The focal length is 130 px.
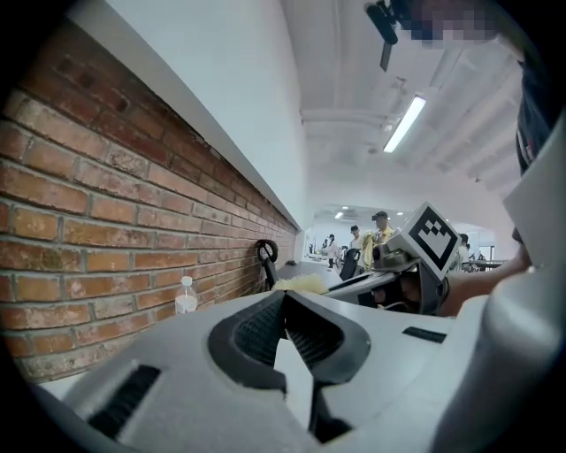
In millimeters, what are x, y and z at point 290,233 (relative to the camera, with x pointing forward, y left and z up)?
(2267, -131, -124)

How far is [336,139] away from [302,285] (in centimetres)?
272.0

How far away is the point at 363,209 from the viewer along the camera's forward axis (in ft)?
9.53

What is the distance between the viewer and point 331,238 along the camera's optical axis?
14.429 ft

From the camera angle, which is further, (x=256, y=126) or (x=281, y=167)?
(x=281, y=167)

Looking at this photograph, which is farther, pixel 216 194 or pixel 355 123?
pixel 355 123

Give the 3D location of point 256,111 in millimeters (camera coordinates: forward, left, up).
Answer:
(470, 112, 499)

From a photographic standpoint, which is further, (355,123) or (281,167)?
(355,123)

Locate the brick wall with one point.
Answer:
[89,221]

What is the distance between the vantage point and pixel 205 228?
1.590 feet

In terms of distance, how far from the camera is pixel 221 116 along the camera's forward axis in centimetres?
29.8

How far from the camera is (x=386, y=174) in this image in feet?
8.67

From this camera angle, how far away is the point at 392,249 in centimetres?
14.2

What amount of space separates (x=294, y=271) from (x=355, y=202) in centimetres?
219.2

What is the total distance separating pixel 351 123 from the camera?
1.46 metres

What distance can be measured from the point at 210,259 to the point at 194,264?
0.306 ft

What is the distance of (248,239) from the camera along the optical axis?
2.798 ft

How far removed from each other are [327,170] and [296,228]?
160.0cm
